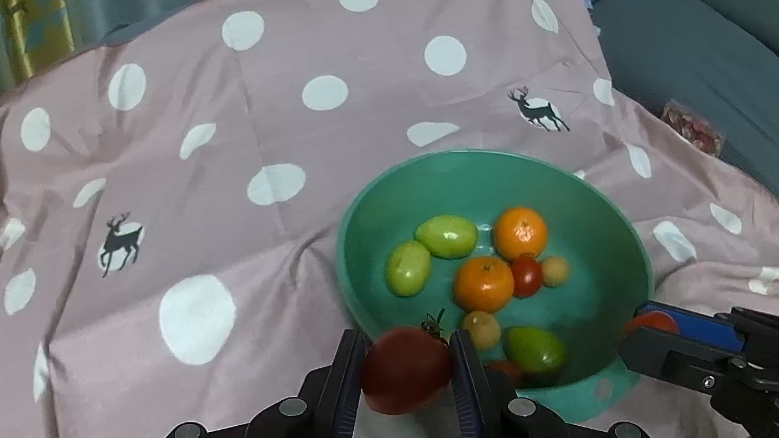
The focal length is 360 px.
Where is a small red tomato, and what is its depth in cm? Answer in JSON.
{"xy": [526, 276], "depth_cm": 26.0}
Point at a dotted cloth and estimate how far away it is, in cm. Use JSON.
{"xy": [295, 94], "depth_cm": 47.7}
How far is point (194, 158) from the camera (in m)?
0.399
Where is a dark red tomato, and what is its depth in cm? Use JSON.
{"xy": [406, 370], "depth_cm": 10.2}
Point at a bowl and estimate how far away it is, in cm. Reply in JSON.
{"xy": [365, 222], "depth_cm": 24.6}
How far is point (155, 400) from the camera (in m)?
0.202
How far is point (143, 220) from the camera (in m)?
0.329
